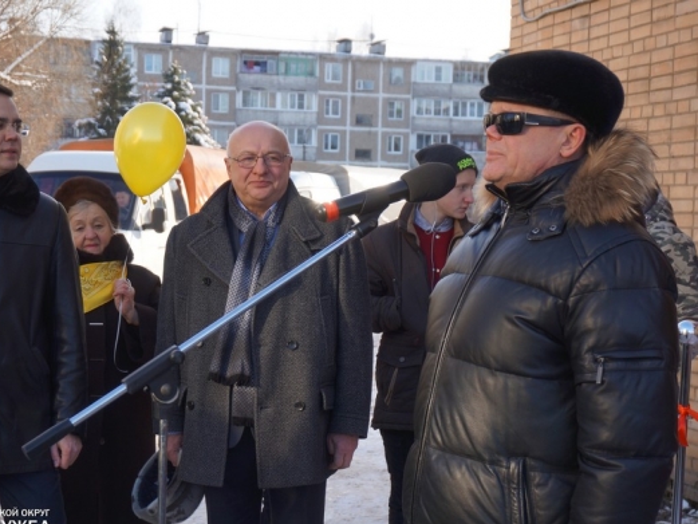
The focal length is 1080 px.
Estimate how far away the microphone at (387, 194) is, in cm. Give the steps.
Edge pixels: (320, 219), (453, 170)
Real size across the view ≈ 38.7 cm
Apparent size = sqrt((453 - 320)^2 + (219 - 170)^2) = 142 px
Depth = focal length * real size / apparent size = 1080 * 38.7 / 142 = 294.3 cm
